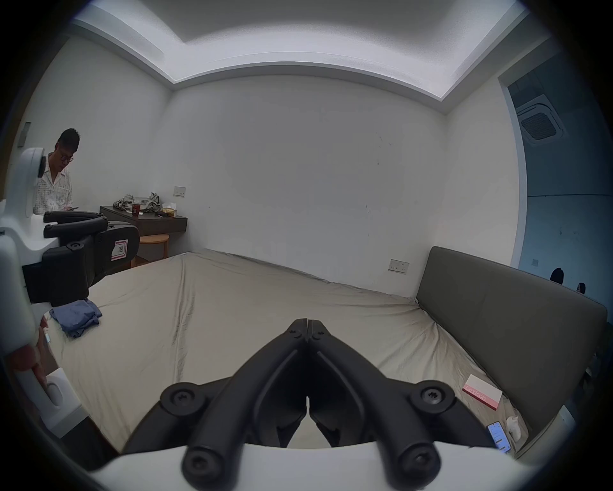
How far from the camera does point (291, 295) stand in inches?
41.60

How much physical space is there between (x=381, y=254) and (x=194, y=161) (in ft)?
6.430

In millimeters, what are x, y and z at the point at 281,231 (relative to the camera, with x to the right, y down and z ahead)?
(-206, -116, 1474)

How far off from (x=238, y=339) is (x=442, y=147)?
207.8 cm

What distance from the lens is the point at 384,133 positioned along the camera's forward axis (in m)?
1.273

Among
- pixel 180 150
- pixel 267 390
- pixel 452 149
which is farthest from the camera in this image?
pixel 180 150

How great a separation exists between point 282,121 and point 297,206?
0.784 metres

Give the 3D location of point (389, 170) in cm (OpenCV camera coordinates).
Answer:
(68.7, -62.0, 131.8)

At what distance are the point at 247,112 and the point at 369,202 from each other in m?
1.397

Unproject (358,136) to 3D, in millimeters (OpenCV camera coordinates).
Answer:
(432, -916, 1304)

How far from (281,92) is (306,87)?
0.237 metres

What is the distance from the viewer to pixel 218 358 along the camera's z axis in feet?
1.501

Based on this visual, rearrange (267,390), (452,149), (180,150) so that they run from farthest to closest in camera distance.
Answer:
(180,150) → (452,149) → (267,390)

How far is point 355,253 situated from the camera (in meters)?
1.438

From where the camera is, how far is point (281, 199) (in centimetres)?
143.8

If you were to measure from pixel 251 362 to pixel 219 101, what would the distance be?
2194mm

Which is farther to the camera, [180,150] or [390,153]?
[180,150]

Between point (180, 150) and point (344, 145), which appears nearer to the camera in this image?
point (344, 145)

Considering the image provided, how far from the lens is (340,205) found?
55.07 inches

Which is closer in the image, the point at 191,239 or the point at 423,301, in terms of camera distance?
the point at 423,301

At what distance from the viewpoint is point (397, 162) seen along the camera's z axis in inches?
51.14

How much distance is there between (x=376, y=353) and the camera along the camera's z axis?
0.636 m

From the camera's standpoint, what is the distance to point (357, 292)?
1334 millimetres
